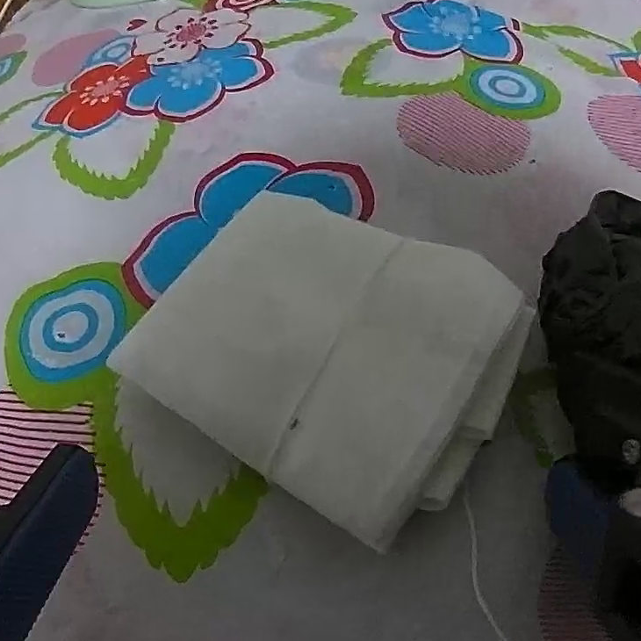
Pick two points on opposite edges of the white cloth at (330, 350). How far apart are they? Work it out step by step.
Physical size ≈ 6.7 cm
Edge pixels: (253, 467), (405, 238)
Apparent size = √((405 − 253)² + (467 − 238)²) = 275 px
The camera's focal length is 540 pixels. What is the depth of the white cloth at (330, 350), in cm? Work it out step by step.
Depth = focal length × physical size / apparent size = 540 × 6.7 / 275 = 13.2 cm
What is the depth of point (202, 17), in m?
0.294
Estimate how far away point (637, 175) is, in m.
0.185
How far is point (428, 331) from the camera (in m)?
0.119
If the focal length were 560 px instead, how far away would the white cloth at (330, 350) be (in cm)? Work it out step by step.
Depth = focal length × physical size / apparent size = 560 × 6.7 / 275 = 13.6 cm
